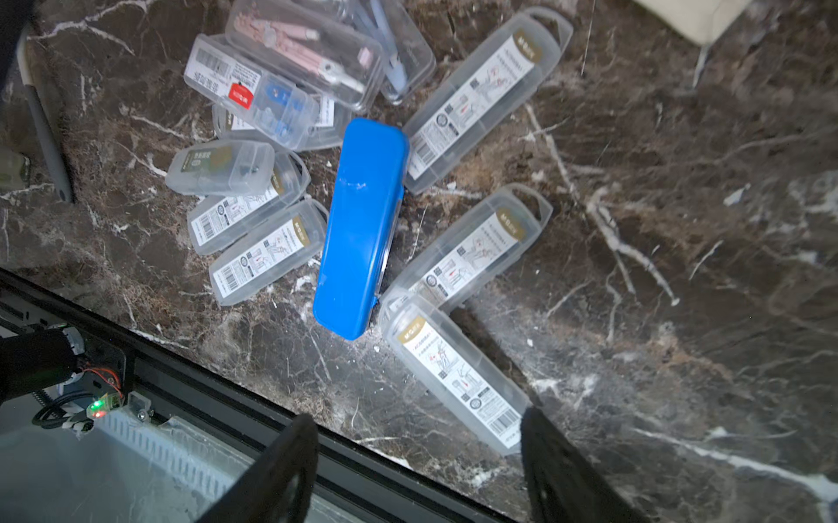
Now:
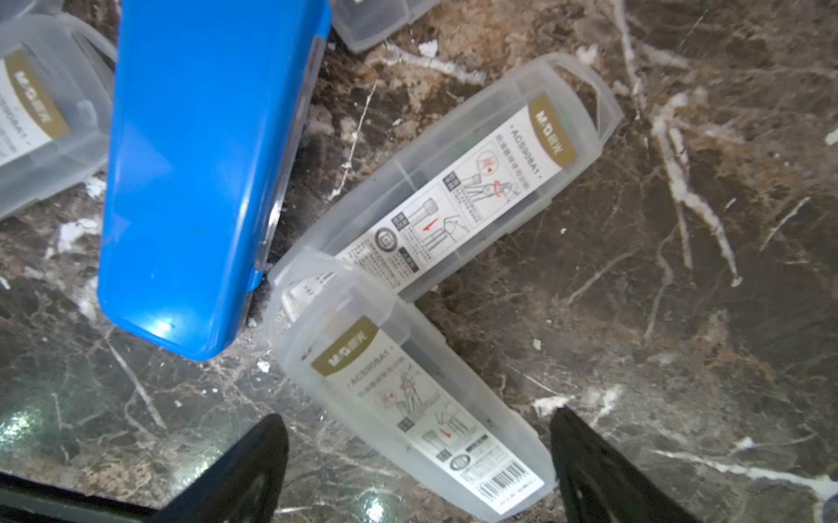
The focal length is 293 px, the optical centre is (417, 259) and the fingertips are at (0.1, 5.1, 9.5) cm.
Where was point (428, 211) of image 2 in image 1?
[451, 266]
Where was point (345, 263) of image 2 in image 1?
[412, 292]
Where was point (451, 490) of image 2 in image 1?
[474, 424]
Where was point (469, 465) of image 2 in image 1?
[481, 406]
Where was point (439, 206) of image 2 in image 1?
[456, 263]
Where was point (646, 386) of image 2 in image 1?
[616, 377]
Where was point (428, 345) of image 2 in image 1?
[451, 332]
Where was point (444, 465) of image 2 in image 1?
[466, 404]
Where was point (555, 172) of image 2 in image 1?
[514, 243]
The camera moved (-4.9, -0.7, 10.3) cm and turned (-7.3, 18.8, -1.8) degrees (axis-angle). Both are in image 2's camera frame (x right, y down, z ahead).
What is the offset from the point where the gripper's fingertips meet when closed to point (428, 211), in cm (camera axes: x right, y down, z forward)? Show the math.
Same point in image 1: (451, 266)
Lens distortion: small
Corrected for the turn = (451, 266) rotated by (7.3, -18.8, 1.8) degrees = (354, 228)
Shift in x = 354 - 428 = -74 px
Pixels from centre = 354 - 417 = -63 px
Depth = (focal length * move right - pixels from centre * move ahead) / shift = (293 * (-4.9) - (-63) * 10.3) / (-74) = (-1435.7 - (-648.9)) / (-74) = -786.8 / (-74) = 10.6 cm
Right of the camera ~ 0.4 cm
Down from the camera ~ -1.6 cm
Offset = (right, down, depth) - fingertips = (0.4, -1.6, 10.6) - (0.1, 5.1, 9.5) = (0.3, -6.7, 1.1) cm
If I closed now, would that point be between the fingertips? no
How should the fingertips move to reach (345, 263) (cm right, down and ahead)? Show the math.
Same point in image 1: (412, 292)
Lens distortion: small
Corrected for the turn = (412, 292) rotated by (7.3, -18.8, 1.8) degrees = (311, 253)
Shift in x = 311 - 345 = -34 px
Pixels from centre = 311 - 417 = -106 px
Depth = (focal length * move right - pixels from centre * move ahead) / shift = (293 * (-4.9) - (-106) * 10.3) / (-34) = (-1435.7 - (-1091.8)) / (-34) = -343.9 / (-34) = 10.1 cm
Right of the camera = (x - centre x) * depth / focal length = (345 - 417) * 10.1 / 293 = -2.5 cm
Down from the camera = (y - centre y) * depth / focal length = (263 - 259) * 10.1 / 293 = 0.1 cm
Offset = (right, down, depth) - fingertips = (-2.5, 0.1, 10.1) - (0.1, 5.1, 9.5) = (-2.6, -5.0, 0.6) cm
If I closed now, would that point be between the fingertips? no
